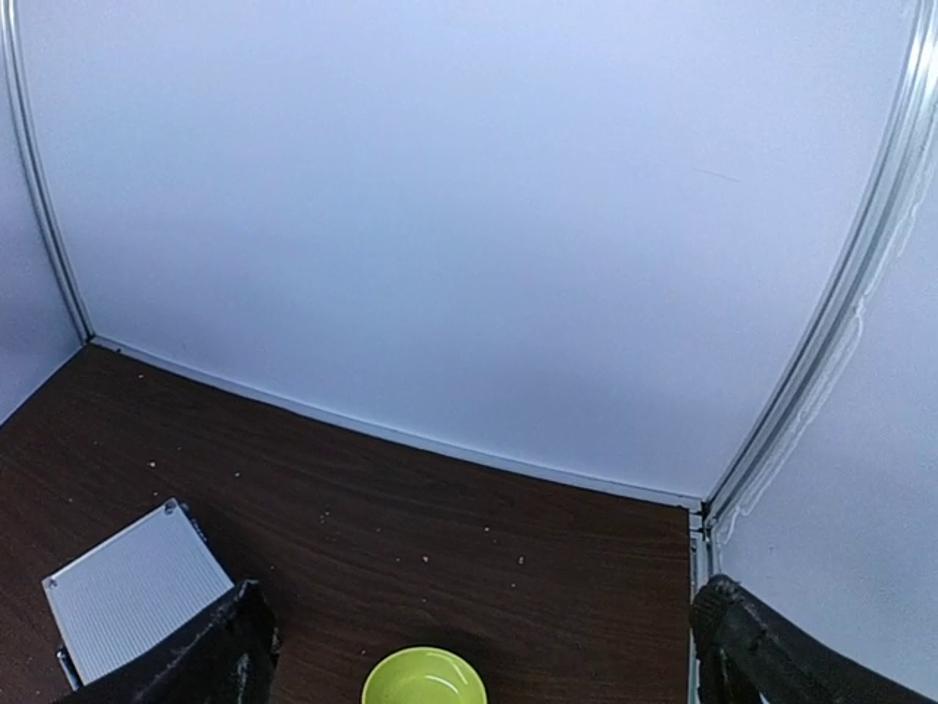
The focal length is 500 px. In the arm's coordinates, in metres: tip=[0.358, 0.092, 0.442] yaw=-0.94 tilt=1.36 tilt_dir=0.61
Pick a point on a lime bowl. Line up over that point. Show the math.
Lime bowl: at (415, 675)
Going straight down, the gripper lands: below the image
Gap right in the image ≈ -0.027 m
Gap up in the image ≈ 0.105 m
Image right, in the arm's axes = (cos(yaw), sin(yaw)) = (cos(-0.94), sin(-0.94)) = (0.590, -0.808)
Image up, in the arm's axes = (-sin(yaw), cos(yaw)) = (0.808, 0.590)
Move = gap right × image right + gap up × image up = -0.027 × (0.590, -0.808) + 0.105 × (0.808, 0.590) = (0.069, 0.084) m
Target = tip + move = (0.358, 0.092) + (0.069, 0.084) = (0.427, 0.176) m
Distance to move = √(0.069² + 0.084²) = 0.109 m
Lined up already (within 0.02 m)? 0.109 ≥ 0.02, so no
